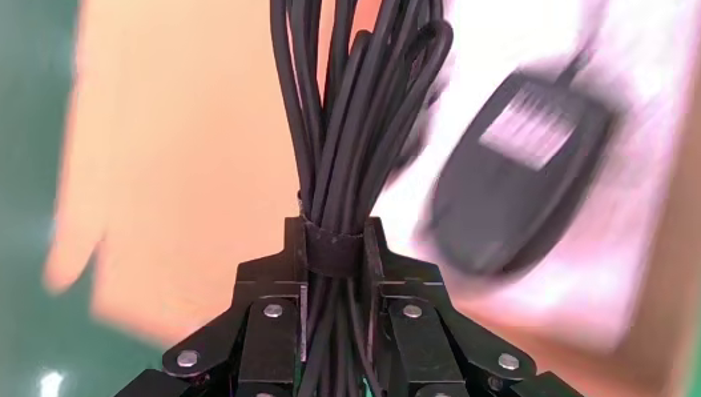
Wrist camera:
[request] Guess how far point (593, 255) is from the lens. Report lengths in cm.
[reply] 25.6 centimeters.
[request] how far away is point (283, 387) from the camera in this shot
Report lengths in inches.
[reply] 3.8 inches.
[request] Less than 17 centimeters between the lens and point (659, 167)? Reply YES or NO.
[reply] NO.
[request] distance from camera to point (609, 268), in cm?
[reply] 25.2 centimeters.
